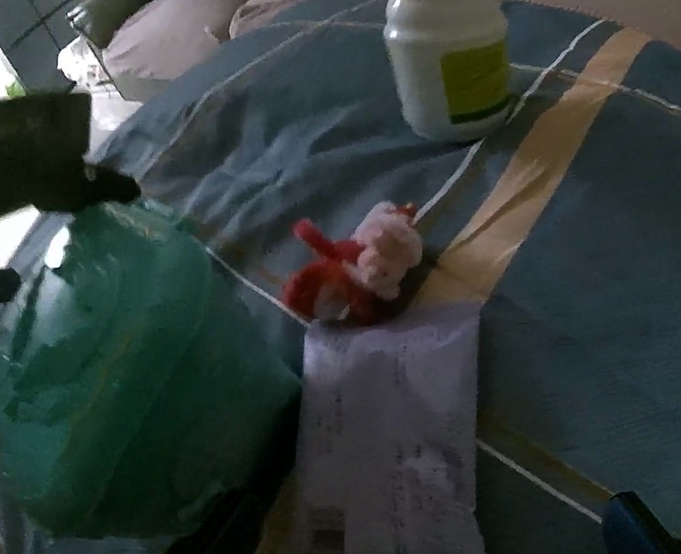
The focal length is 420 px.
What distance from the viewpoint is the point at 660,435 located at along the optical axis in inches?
3.84

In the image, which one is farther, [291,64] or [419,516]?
[291,64]

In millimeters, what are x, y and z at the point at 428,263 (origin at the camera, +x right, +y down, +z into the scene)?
(34, -6, 161)

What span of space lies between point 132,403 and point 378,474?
0.232 ft

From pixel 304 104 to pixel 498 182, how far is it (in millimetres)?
138

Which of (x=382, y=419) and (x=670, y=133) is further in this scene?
(x=670, y=133)

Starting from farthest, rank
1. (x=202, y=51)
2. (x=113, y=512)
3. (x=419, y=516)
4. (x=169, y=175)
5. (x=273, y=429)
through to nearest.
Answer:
1. (x=202, y=51)
2. (x=169, y=175)
3. (x=273, y=429)
4. (x=419, y=516)
5. (x=113, y=512)

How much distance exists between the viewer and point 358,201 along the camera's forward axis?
191mm

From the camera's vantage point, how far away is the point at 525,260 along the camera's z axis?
0.487 ft

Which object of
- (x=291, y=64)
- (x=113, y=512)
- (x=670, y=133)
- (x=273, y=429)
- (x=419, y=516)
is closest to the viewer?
(x=113, y=512)

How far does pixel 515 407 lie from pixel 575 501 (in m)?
0.036

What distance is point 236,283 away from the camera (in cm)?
18.5

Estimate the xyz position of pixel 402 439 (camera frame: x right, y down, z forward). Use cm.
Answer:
(1.7, 4.7, 11.4)

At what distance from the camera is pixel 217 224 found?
0.208m

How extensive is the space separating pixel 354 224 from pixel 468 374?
0.292 feet

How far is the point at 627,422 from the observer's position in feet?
0.341

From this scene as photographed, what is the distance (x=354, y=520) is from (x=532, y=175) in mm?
157

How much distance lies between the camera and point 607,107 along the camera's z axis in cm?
18.5

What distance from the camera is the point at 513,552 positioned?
0.094m

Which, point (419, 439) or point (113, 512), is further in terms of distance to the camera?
point (419, 439)

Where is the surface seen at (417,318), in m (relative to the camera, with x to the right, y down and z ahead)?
(0.026, 0.014, 0.142)

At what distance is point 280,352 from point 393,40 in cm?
14.8

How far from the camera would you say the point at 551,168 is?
17.1cm
